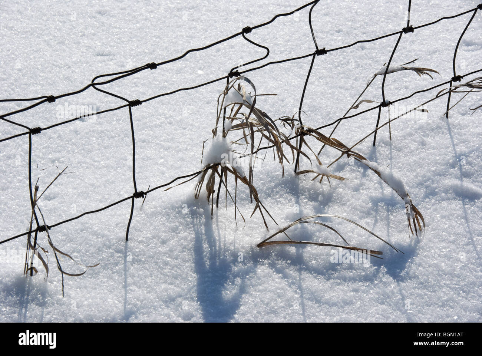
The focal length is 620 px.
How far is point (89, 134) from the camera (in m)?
1.060
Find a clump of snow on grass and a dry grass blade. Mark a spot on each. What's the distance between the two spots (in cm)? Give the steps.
Clump of snow on grass: at (390, 180), depth ≈ 89.9 cm
Dry grass blade: at (318, 216), depth ≈ 85.8 cm
Gap in the image plane ≈ 12.0 cm
Depth gap = 89.9 − 85.8 = 4.1 cm
Distance = √(gap in the image plane² + depth gap²) = √(12.0² + 4.1²) = 12.7 cm
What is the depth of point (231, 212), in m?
0.924
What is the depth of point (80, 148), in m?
1.033
